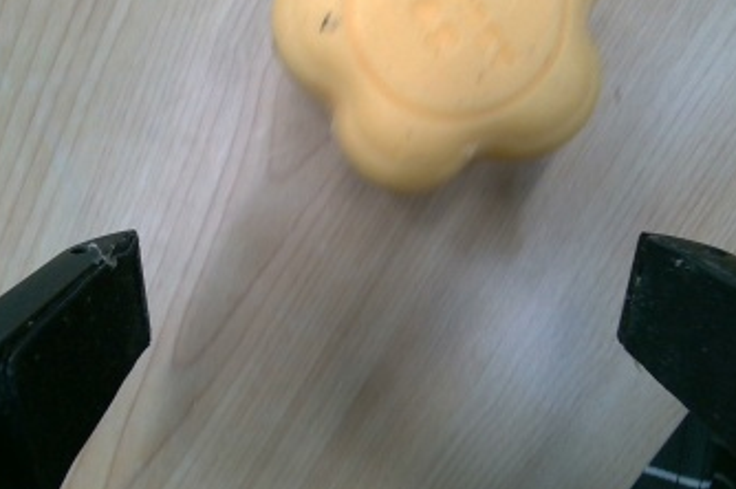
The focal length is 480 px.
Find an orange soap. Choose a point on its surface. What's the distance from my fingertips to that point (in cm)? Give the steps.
Where the fingertips would meet: pixel (373, 272), depth ≈ 11.4 cm
Orange soap: pixel (439, 64), depth ≈ 8.3 cm
Forward = object depth - fingertip depth = 8.3 - 11.4 = -3.1 cm
Right of the fingertips ≈ 0.9 cm
Down from the fingertips ≈ -3.8 cm
Total distance = √(forward² + right² + down²) = √((-3.1)² + 0.9² + (-3.8)²) = 5.0 cm
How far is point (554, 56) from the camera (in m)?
0.082
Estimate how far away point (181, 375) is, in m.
0.133
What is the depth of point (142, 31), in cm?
11.8
